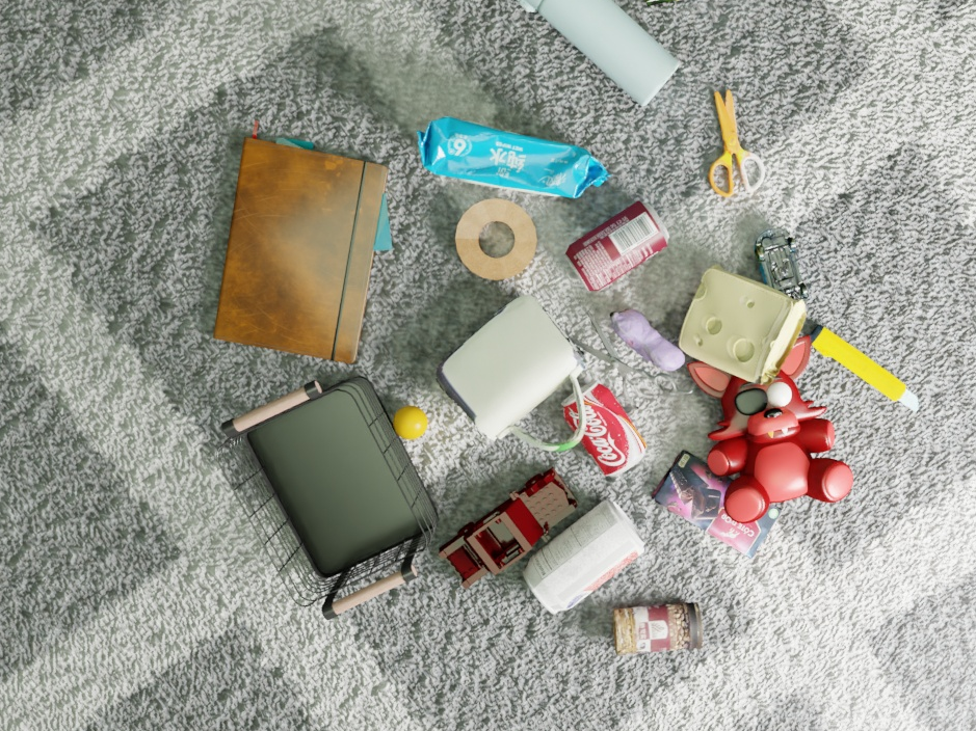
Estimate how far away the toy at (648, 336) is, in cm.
112.6
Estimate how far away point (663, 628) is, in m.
1.144
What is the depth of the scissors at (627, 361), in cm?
111.3
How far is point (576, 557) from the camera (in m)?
1.103
